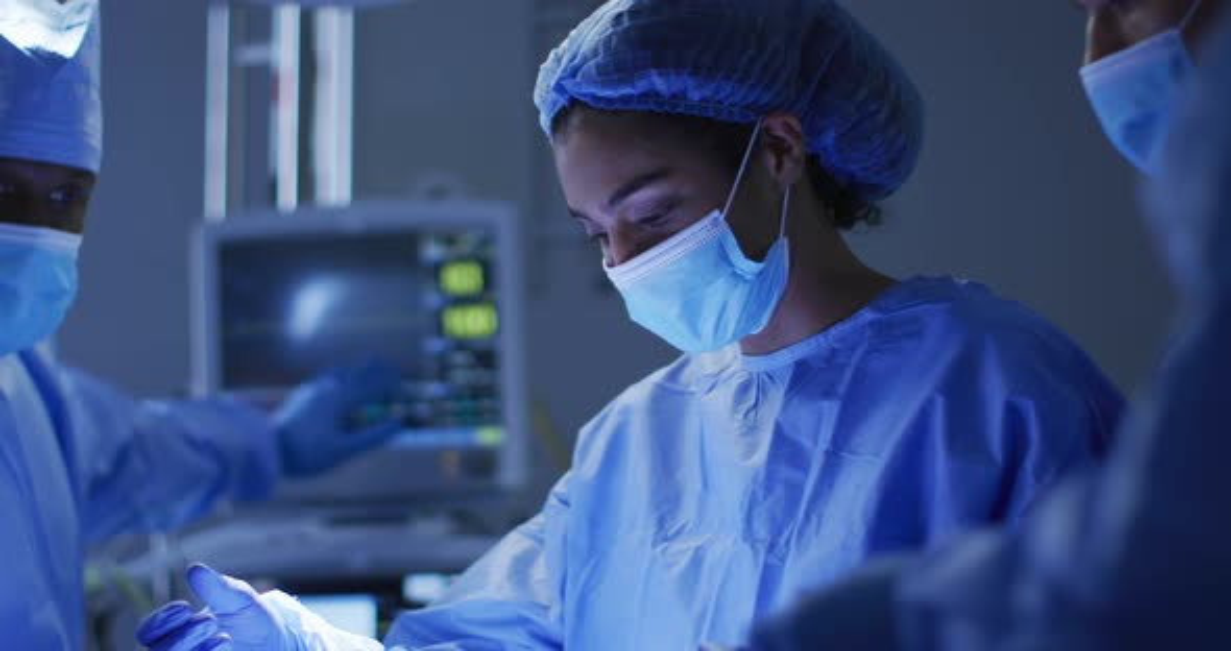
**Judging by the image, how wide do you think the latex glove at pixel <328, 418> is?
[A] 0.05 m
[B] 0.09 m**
B

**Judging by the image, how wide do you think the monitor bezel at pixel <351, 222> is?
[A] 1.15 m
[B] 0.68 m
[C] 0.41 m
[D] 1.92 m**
C

